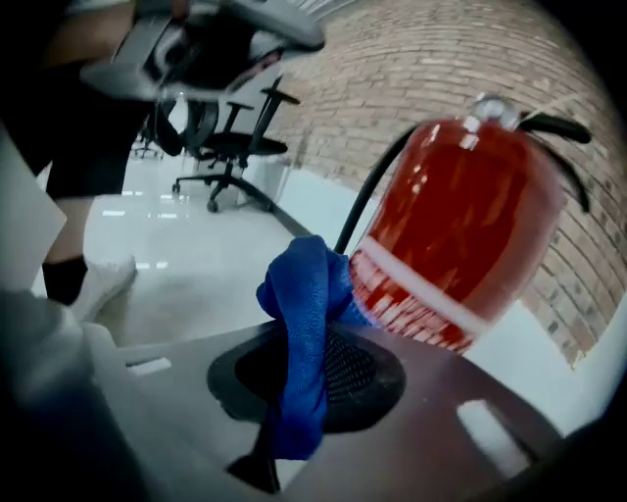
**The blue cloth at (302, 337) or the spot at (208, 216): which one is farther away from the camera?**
It's the spot at (208, 216).

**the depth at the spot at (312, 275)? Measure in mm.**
About 94 mm from the camera.

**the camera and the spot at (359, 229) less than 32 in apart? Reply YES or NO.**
YES

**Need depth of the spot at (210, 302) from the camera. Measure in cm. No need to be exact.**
About 31 cm.

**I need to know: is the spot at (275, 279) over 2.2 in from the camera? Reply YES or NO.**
YES

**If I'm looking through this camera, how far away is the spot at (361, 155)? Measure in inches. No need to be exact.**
The depth is 21 in.

